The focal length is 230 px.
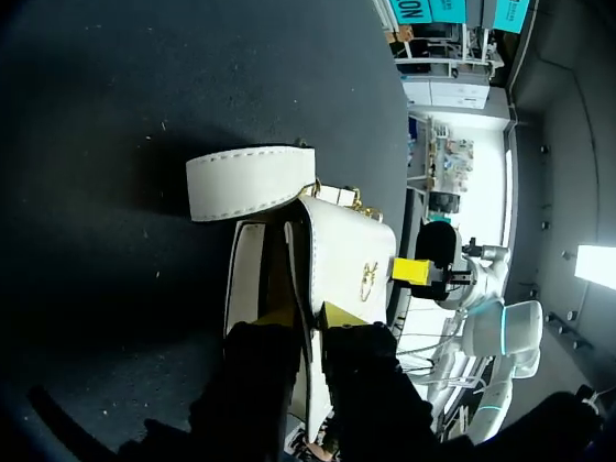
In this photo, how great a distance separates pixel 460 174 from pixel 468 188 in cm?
35.2

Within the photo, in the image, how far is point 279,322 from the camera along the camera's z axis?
3.47 inches

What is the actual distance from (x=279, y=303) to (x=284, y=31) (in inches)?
6.56

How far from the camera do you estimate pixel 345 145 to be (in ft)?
0.721

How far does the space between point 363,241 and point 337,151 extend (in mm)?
91

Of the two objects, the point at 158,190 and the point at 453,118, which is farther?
the point at 453,118

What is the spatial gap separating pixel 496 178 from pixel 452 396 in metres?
5.147

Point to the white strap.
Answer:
(250, 183)

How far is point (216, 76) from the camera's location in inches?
3.28

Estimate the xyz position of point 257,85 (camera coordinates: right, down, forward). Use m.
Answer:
(-0.028, -0.079, 0.107)

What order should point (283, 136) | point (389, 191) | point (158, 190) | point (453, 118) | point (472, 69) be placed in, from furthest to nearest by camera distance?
1. point (453, 118)
2. point (472, 69)
3. point (389, 191)
4. point (283, 136)
5. point (158, 190)

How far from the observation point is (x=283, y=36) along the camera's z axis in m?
0.113

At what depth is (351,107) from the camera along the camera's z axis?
221 millimetres

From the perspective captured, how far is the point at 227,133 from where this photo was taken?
98mm

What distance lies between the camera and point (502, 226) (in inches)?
147.34

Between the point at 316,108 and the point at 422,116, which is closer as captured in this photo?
the point at 316,108

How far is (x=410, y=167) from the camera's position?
4.238 metres

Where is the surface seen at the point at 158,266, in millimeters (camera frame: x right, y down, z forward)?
(-59, 15, 78)
